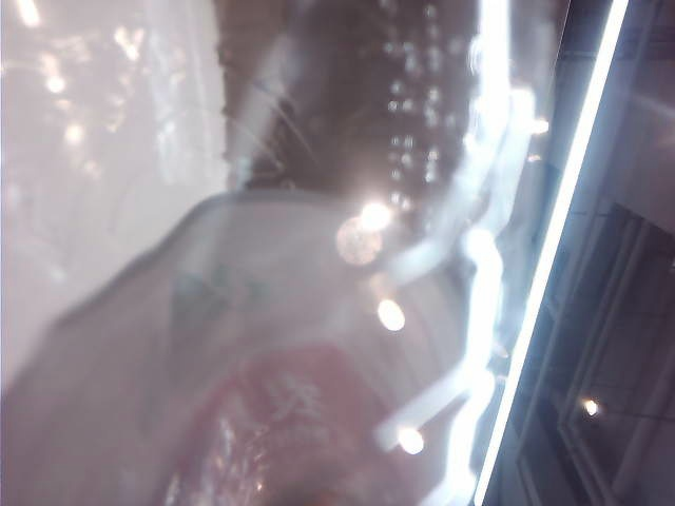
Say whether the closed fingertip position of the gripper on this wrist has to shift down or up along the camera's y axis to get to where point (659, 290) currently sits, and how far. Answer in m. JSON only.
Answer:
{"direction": "down", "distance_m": 0.187}

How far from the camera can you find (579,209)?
125.33 inches

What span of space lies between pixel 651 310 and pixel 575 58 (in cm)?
171.8

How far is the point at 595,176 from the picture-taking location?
3.143 m

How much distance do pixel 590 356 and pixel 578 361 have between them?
216mm

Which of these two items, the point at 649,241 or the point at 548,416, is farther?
the point at 548,416

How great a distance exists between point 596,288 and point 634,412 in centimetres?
81.3

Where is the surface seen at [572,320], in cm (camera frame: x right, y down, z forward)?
(155.3, 47.3, 327.4)

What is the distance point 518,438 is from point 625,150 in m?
2.022

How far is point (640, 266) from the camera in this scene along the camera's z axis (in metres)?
2.895

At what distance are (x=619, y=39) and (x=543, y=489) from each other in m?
2.864

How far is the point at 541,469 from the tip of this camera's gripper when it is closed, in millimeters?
3741

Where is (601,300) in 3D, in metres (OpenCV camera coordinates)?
(1.682, 0.323, 3.142)

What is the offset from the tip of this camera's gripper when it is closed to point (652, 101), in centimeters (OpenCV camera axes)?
(180.0, -90.7, 269.4)

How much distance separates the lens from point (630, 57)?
292.6 centimetres

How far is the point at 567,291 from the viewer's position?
10.609 feet

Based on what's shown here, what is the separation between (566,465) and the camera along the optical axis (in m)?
3.330

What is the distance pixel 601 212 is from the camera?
3.137m

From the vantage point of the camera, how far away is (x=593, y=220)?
10.373 feet

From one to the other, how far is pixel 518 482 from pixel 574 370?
860mm

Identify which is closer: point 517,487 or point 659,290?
point 659,290

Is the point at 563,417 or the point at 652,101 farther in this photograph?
the point at 563,417

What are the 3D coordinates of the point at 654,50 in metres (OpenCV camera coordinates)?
(1.808, -1.173, 2.788)

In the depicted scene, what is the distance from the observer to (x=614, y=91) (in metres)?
3.009
